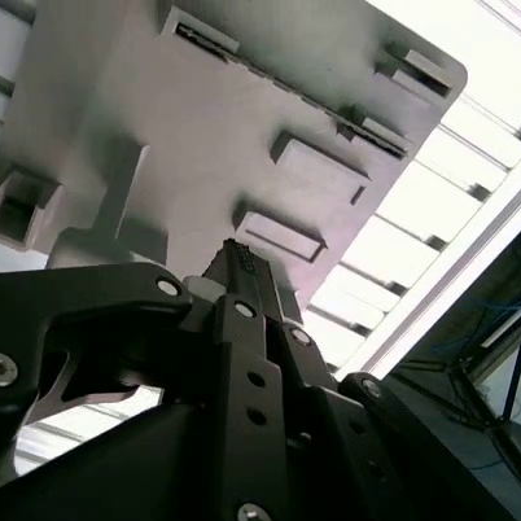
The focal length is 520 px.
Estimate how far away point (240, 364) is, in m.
0.098
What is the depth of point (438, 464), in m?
0.104
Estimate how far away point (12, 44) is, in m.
0.266
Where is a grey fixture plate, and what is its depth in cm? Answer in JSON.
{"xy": [108, 78], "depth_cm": 27.0}
